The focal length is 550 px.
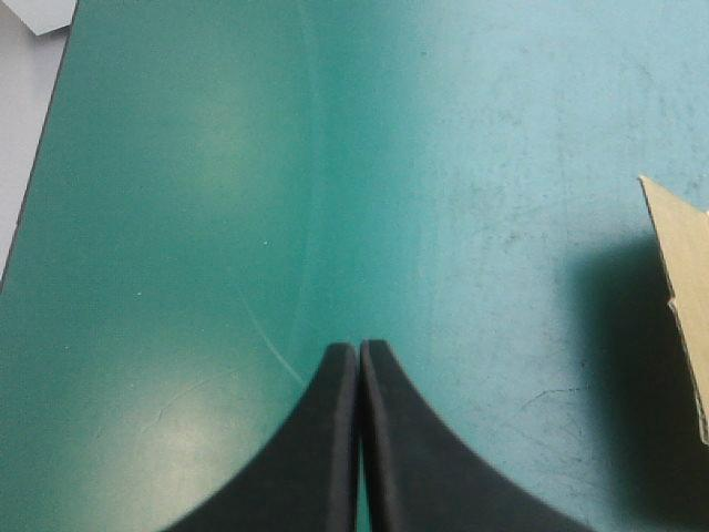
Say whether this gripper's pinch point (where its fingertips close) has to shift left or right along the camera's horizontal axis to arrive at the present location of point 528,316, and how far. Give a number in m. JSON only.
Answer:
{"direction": "right", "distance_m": 0.100}

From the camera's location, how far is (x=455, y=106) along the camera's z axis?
0.358 metres

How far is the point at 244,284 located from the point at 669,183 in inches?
10.31

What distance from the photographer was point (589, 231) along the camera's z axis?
32.6 centimetres

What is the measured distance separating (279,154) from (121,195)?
0.344 ft

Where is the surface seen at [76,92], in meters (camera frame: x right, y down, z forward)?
(-0.188, -0.101, 0.381)

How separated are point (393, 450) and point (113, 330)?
29.3 cm

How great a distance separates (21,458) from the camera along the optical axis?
0.310 metres

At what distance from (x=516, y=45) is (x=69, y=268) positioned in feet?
1.055

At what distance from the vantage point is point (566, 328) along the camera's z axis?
1.017ft

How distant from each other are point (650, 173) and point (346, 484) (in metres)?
0.328

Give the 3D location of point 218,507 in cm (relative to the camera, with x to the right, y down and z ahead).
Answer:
(-1.5, 3.1, 6.4)

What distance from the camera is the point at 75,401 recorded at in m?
0.317

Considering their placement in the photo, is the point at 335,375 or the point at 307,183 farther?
the point at 307,183

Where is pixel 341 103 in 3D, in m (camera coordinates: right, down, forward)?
(-0.006, -0.090, 0.364)

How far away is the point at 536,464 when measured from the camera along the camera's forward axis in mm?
290

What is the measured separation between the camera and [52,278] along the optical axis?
341mm

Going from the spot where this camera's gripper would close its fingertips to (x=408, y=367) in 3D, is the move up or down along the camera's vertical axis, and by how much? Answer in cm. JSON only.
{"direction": "down", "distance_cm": 4.1}

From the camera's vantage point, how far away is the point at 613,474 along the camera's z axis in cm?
28.6

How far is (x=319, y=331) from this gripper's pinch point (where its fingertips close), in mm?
201

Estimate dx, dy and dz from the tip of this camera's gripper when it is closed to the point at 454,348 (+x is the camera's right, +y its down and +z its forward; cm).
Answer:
(5.8, 3.1, 19.1)

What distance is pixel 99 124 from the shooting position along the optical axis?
1.221ft

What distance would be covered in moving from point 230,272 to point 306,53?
0.525 ft
